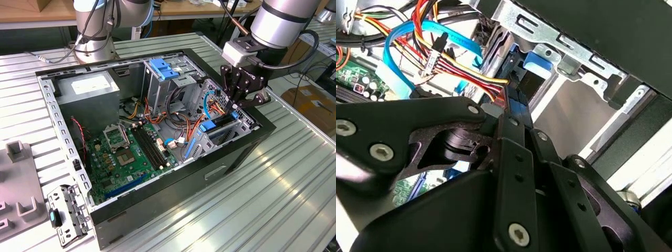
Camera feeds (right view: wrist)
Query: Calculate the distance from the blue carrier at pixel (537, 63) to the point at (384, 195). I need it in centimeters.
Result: Around 11.5 centimeters.
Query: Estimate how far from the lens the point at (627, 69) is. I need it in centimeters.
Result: It's 14.8 centimeters away.
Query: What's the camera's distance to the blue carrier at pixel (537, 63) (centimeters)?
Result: It's roughly 15.8 centimeters from the lens.
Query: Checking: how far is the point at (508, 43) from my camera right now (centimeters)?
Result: I'd estimate 17.7 centimeters.
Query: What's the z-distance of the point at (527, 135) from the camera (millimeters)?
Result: I'd say 133 millimeters.
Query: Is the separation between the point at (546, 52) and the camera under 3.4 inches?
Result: no
